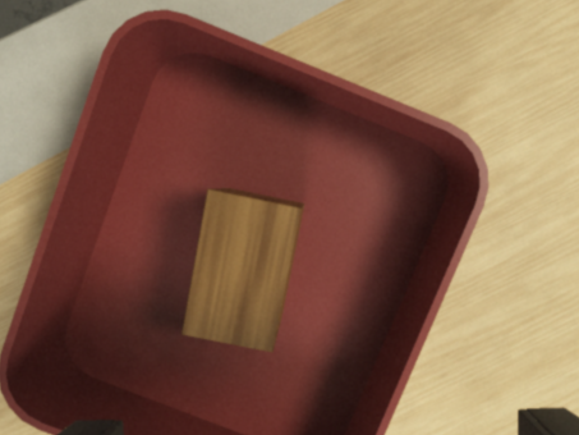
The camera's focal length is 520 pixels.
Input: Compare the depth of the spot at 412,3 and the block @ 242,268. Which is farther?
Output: The more distant is the spot at 412,3.
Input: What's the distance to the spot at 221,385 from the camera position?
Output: It's roughly 10.9 in from the lens.
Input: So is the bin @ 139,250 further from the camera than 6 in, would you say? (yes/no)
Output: Yes.
